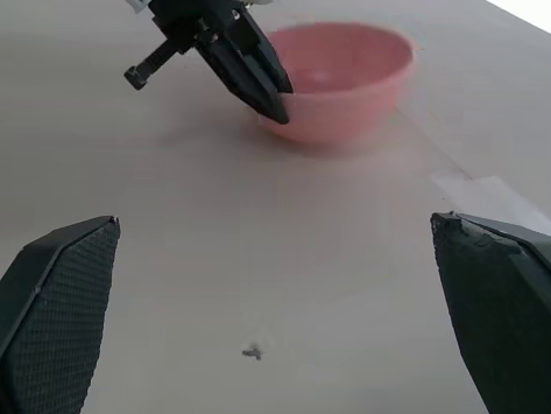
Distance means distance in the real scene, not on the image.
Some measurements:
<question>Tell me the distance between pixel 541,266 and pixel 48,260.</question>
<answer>Approximately 7.7 cm</answer>
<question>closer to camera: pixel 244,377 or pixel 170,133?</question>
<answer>Pixel 244,377</answer>
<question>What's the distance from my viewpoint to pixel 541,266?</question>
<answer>Approximately 7.5 cm</answer>
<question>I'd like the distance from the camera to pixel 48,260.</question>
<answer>Approximately 7.1 cm</answer>
